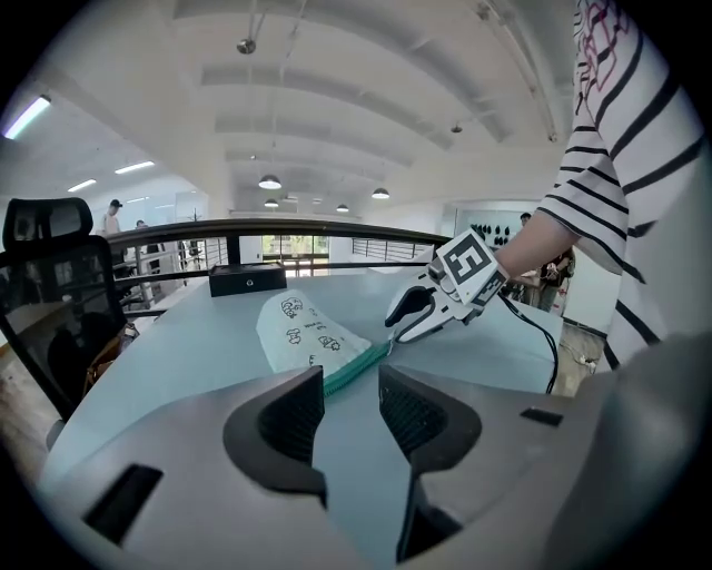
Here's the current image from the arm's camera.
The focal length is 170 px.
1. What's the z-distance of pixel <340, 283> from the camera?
The camera is 67.2 cm from pixel <340, 283>.
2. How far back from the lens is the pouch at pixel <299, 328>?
Around 22.9 cm.
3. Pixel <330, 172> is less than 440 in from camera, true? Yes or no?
Yes
